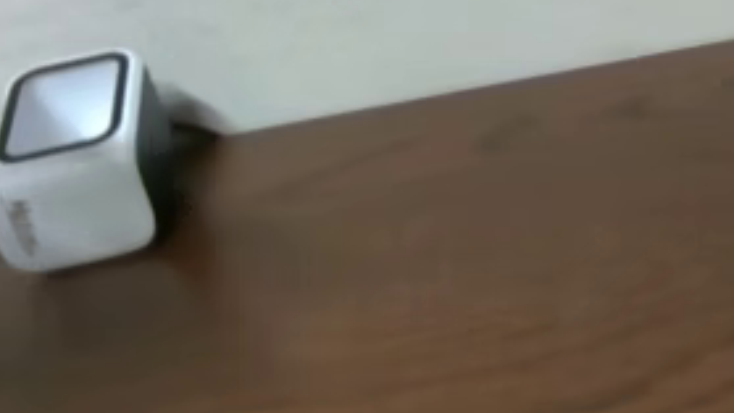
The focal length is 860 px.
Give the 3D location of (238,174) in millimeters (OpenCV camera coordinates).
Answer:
(-81, -21, 593)

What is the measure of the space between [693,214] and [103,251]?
332 millimetres

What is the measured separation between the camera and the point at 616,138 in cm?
49.9

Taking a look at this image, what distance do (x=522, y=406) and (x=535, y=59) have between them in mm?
334

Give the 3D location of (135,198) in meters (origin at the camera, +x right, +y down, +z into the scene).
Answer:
(-0.125, -0.005, 0.514)

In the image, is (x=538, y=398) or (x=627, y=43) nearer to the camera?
(x=538, y=398)

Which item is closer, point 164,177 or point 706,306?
point 706,306

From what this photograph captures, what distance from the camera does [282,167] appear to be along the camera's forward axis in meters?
0.58

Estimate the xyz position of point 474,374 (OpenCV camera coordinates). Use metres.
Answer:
(0.046, 0.070, 0.357)

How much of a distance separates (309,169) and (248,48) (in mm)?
110

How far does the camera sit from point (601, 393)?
0.33 m

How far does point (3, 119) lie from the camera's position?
21.85 inches

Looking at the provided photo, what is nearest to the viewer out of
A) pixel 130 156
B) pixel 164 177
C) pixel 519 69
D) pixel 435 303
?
pixel 435 303

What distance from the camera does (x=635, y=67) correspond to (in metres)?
0.58

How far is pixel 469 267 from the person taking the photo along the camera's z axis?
1.402ft

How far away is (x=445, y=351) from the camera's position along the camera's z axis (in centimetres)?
37.6

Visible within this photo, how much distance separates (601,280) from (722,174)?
0.351ft

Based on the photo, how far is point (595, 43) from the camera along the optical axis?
1.951ft

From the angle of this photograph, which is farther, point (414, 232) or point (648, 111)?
point (648, 111)

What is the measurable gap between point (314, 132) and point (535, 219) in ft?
0.73

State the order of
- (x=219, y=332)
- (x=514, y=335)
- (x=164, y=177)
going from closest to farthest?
(x=514, y=335) → (x=219, y=332) → (x=164, y=177)

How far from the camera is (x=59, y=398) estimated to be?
43.0 cm

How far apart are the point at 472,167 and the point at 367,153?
8.5cm
